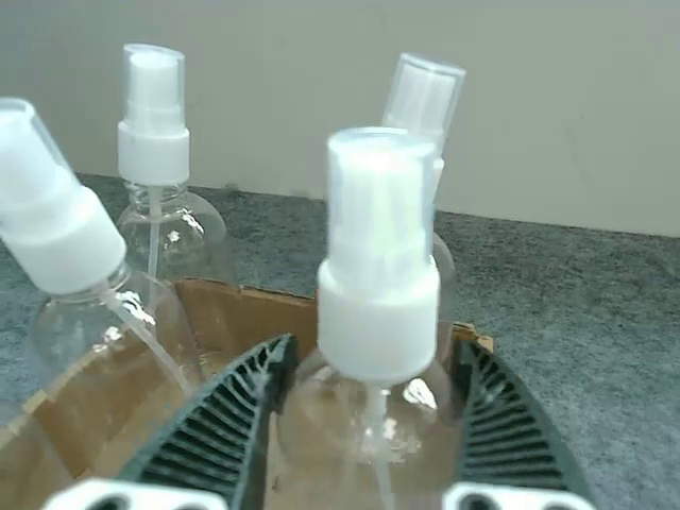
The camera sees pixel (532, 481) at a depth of 7.8 cm.
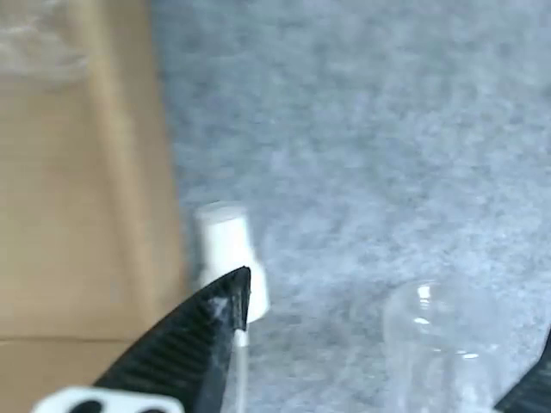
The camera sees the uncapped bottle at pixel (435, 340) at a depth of 16.2 cm.
